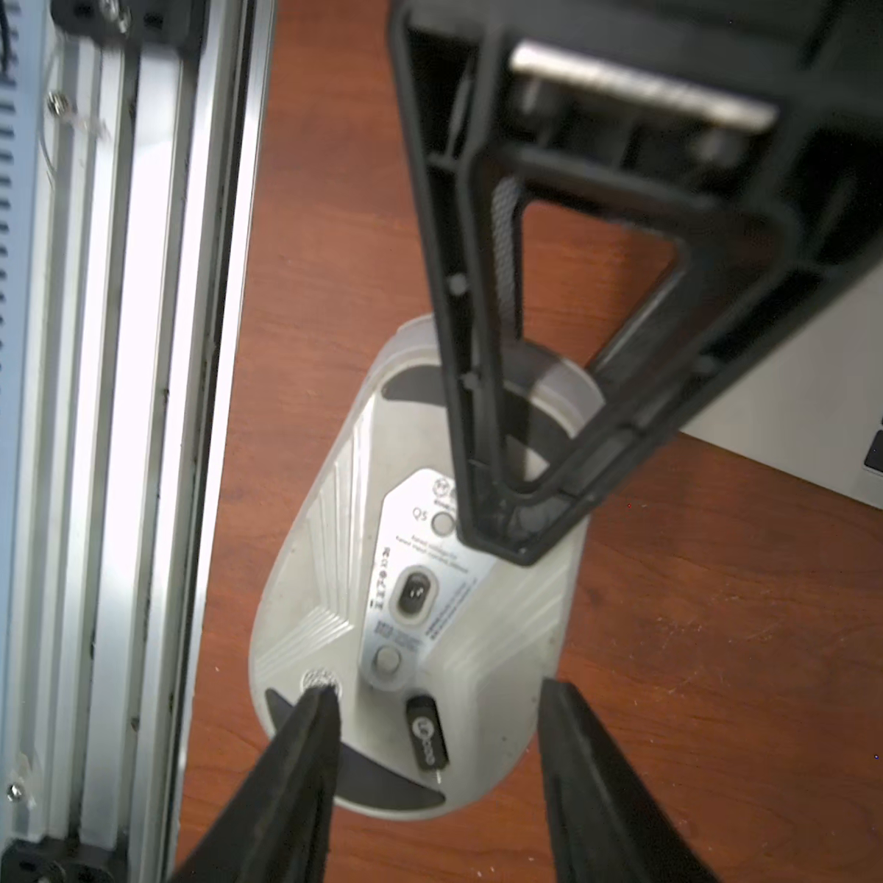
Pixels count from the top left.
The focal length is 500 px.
Query: How far is the wireless mouse receiver displaced sideways from the gripper fingers? Report lengths in mm.
Result: 4 millimetres to the left
Query: What is the depth gap between the gripper fingertips and the grey mouse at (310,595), along the approach direction only? Report lengths in mm.
Result: 14 millimetres
Query: Give the up/down error between the gripper's forward axis and the wireless mouse receiver, measured in the wrist camera view. Report lengths in mm.
Result: 8 millimetres down
Query: If I wanted my jaws lined up with the grey mouse, how far would I slide sideways? Report lengths in mm.
Result: 28 millimetres to the left
Query: remaining gripper advance to the laptop? Report lengths in mm.
Result: 152 millimetres
